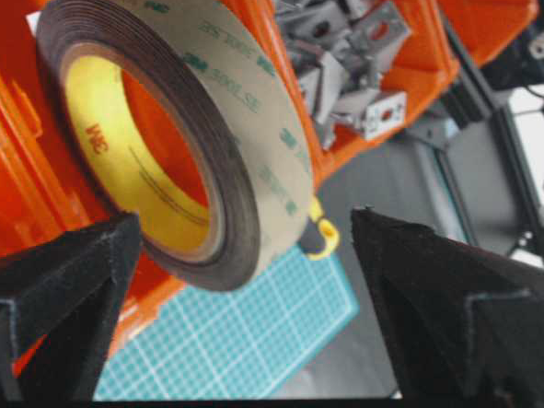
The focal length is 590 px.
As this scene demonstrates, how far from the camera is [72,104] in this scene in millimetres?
222

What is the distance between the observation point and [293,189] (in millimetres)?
180

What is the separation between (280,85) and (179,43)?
0.032 metres

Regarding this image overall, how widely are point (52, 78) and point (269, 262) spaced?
107 mm

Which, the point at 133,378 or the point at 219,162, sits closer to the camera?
the point at 219,162

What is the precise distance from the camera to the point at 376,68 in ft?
0.910

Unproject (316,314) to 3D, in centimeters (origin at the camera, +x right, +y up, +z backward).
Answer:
(4.7, -11.7, -62.0)

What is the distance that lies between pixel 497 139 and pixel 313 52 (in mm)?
643

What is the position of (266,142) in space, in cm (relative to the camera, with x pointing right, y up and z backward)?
(-0.2, 1.8, -17.0)

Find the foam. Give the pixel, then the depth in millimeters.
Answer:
(180, 129), 177 millimeters

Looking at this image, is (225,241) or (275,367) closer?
(225,241)

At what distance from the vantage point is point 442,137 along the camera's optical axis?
71.6cm

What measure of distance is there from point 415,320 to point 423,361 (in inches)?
0.42

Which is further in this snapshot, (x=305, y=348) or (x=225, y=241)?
(x=305, y=348)

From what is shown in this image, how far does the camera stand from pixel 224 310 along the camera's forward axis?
1.808 feet

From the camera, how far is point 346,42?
28.4cm

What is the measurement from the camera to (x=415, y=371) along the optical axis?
12.8 centimetres

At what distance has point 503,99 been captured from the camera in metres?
0.682
